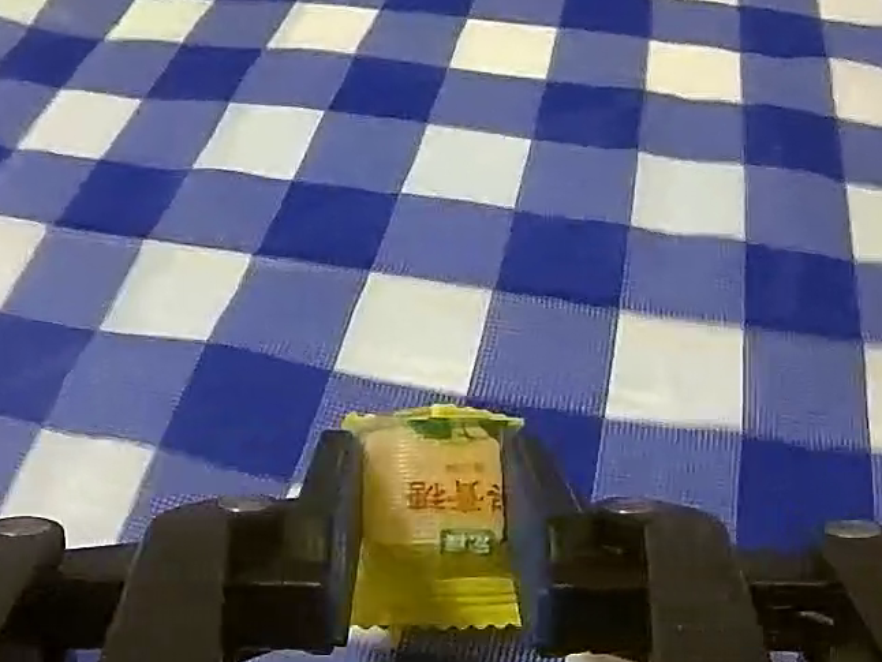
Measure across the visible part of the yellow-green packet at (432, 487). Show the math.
Real size ~ 3.1 cm
Edges: (432, 404), (432, 627)
Apparent size = 627 - 404 = 223 px
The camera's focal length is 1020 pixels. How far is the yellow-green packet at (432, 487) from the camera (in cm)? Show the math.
Depth = focal length * real size / apparent size = 1020 * 3.1 / 223 = 14.2 cm
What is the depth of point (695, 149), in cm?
25.6
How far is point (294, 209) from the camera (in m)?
0.241
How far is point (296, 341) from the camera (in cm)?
21.1
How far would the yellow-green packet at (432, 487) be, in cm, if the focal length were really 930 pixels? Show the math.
Depth = focal length * real size / apparent size = 930 * 3.1 / 223 = 12.9 cm
